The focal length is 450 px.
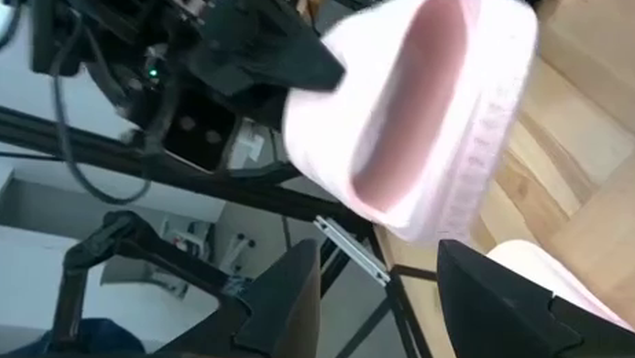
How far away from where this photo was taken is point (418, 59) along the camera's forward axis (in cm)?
17.9

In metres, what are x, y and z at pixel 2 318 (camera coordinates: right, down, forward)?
(-2.343, 1.039, 3.455)

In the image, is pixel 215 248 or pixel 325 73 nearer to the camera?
pixel 325 73

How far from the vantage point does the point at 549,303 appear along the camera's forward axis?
0.232 feet

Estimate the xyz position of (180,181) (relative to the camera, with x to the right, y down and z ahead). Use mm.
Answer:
(-193, 3, 649)

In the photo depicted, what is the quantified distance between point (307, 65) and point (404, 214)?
0.080 metres

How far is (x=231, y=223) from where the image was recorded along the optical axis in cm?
438.6

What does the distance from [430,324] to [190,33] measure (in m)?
0.487

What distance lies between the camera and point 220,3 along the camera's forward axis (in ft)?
0.729

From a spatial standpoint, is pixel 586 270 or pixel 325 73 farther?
pixel 586 270

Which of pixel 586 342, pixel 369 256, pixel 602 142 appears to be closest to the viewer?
pixel 586 342

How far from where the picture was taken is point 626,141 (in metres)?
0.407

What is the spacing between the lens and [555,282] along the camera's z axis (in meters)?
0.382

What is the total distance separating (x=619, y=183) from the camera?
363mm

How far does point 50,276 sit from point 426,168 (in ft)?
14.064

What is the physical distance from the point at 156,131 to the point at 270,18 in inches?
3.80

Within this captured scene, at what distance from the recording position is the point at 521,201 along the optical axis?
501 mm

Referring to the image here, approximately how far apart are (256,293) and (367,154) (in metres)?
0.129

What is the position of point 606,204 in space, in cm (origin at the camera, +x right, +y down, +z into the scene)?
(25.0, 2.2, 36.8)

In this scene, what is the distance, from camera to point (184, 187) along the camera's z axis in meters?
0.654

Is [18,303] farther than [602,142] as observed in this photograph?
Yes

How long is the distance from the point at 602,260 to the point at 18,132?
25.93 inches

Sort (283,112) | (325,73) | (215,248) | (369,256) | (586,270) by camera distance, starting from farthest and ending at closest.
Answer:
(215,248), (369,256), (586,270), (283,112), (325,73)
